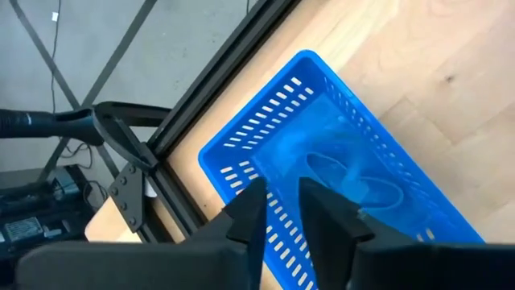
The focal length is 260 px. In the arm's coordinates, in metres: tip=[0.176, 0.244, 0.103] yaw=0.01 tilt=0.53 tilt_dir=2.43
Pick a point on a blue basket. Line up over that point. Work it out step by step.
Blue basket: pixel (304, 132)
Where the gripper would land: (328, 170)
Gap right in the image: about -0.019 m
Gap up in the image: about 0.031 m
Image right, in the arm's axes = (cos(yaw), sin(yaw)) = (cos(0.01), sin(0.01)) = (1.000, 0.010)
Image up, in the arm's axes = (-sin(yaw), cos(yaw)) = (-0.010, 1.000)
Move = gap right * image right + gap up * image up = -0.019 * (1.000, 0.010) + 0.031 * (-0.010, 1.000) = (-0.019, 0.031) m
Goal = tip + move = (0.176, 0.244) + (-0.019, 0.031) = (0.157, 0.275) m
Distance to move = sqrt((-0.019)^2 + 0.031^2) = 0.036 m
Lined up before moving (within 0.02 m)? 0.036 >= 0.02, so no
